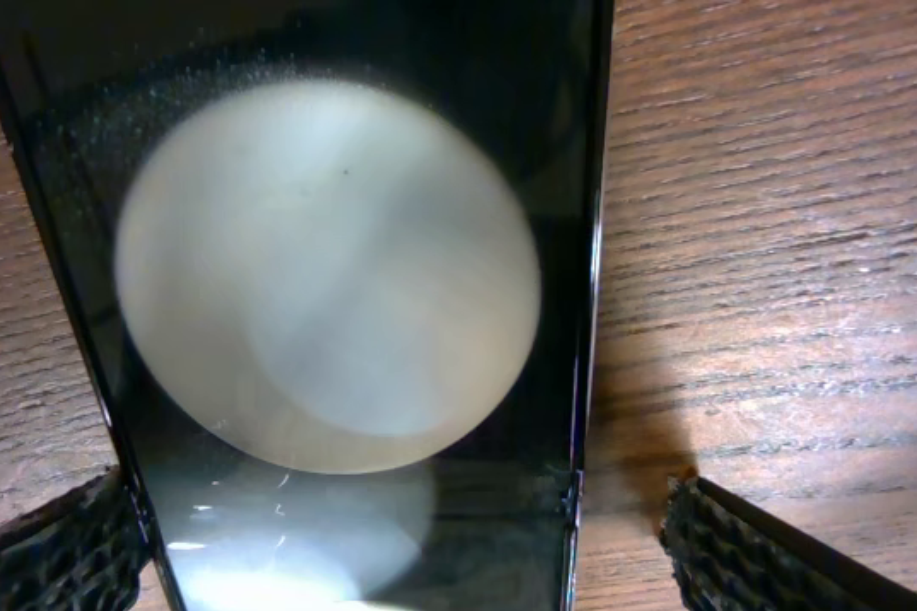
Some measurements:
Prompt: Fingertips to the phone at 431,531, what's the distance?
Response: 0.007 metres

